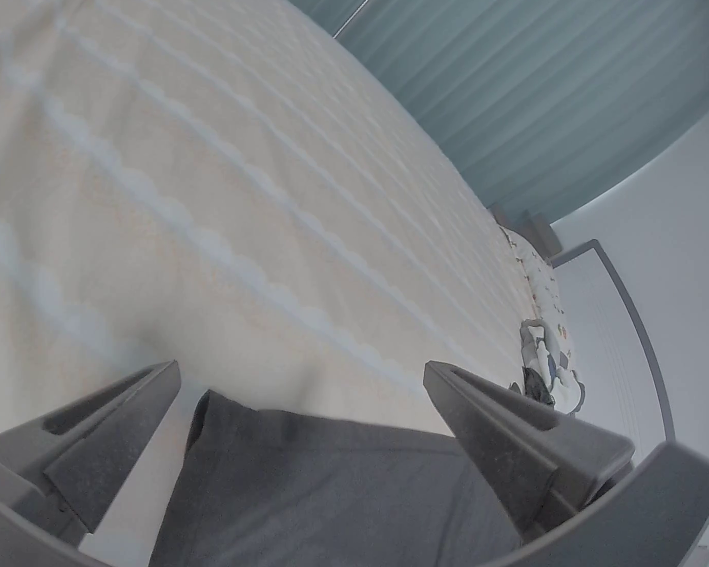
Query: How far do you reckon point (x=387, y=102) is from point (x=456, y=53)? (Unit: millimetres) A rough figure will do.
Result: 746 millimetres
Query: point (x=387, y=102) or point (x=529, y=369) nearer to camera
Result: point (x=529, y=369)
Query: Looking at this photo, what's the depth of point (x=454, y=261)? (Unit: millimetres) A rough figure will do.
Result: 463 millimetres
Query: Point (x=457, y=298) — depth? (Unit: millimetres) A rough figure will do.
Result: 405 millimetres
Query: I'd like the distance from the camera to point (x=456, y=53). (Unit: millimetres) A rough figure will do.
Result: 974 millimetres
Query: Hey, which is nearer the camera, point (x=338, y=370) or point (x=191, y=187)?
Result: point (x=191, y=187)
